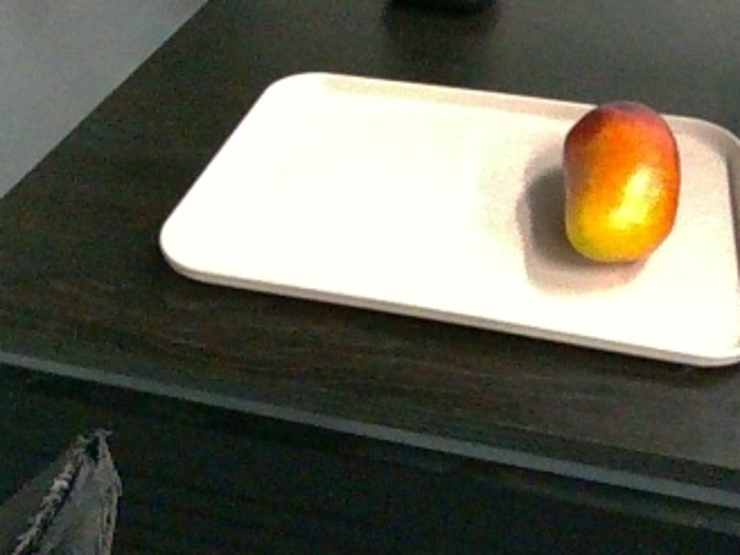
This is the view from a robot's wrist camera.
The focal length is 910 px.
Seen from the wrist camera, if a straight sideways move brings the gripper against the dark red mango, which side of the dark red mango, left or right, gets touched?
left
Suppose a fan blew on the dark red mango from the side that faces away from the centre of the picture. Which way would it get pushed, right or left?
left
